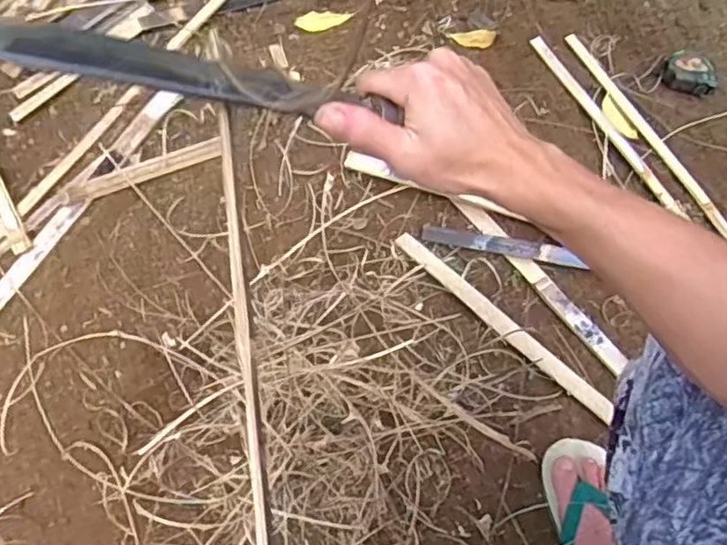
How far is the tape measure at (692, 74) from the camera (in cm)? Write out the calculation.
Opposite edges: (660, 76), (716, 76)
Physical size ≈ 9.3 cm
Size in pixels = 716 - 660 = 56 px
Focal length ≈ 640 px
Distance from the camera = focal length · physical size / size in pixels = 640 · 9.3 / 56 = 106.3 cm
